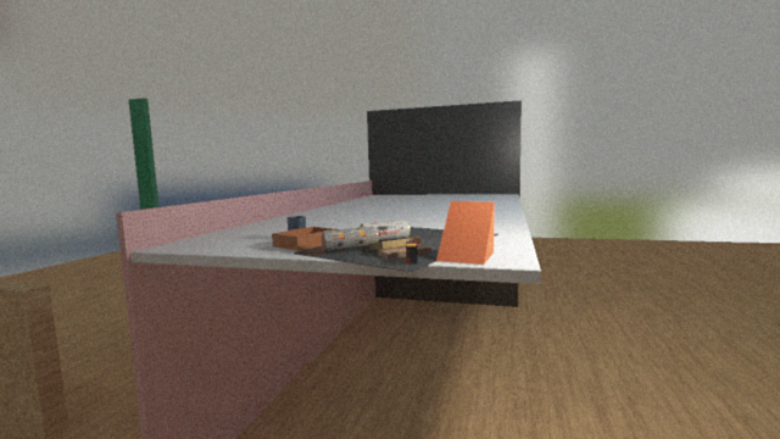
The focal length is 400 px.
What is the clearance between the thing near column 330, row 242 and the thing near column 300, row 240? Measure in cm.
5.1 centimeters
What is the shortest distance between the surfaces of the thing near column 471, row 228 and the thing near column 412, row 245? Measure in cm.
4.0 centimeters
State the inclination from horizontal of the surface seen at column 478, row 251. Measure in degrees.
46 degrees
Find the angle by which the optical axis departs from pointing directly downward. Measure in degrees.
82 degrees
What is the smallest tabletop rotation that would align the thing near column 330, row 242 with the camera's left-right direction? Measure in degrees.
24 degrees
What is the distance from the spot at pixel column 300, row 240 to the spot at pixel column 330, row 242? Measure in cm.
10.1 centimeters
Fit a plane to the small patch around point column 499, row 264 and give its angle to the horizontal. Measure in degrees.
2 degrees
